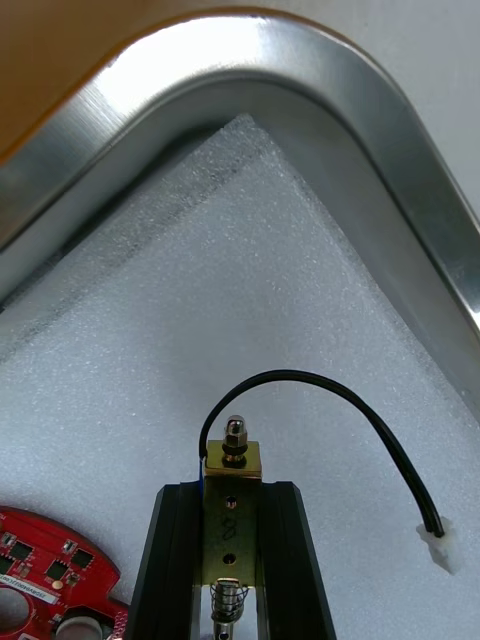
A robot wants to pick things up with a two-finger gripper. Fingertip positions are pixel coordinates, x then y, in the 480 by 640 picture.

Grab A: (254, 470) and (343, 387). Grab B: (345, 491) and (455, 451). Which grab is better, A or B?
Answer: B

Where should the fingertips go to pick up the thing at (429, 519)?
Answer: [[356, 481], [438, 447]]

